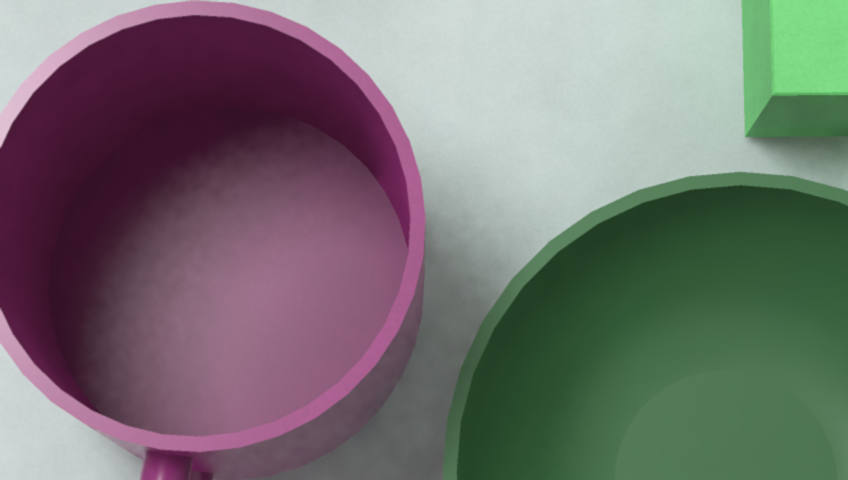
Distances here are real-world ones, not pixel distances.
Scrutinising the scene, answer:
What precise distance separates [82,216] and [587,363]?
12.3 cm

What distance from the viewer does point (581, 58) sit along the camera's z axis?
2.083 feet

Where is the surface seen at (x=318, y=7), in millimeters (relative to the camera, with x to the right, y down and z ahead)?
(-25, -56, 637)

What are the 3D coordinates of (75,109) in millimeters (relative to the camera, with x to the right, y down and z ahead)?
(-75, -28, 570)

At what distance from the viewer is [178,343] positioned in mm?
621

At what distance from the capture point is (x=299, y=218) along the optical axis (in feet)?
2.050

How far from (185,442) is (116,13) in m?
0.150

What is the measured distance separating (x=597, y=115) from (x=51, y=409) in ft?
0.480

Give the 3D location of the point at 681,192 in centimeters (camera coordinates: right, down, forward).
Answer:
(5.7, -1.0, 58.6)

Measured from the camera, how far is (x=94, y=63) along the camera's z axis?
21.60 inches

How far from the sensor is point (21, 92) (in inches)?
20.96

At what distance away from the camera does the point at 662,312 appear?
0.617m

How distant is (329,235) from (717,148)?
94mm

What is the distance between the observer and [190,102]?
2.028 ft

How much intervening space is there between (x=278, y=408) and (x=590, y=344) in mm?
74

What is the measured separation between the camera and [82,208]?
62.5 cm

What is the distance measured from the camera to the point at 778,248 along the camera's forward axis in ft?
1.993

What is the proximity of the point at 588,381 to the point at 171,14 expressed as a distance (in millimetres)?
144
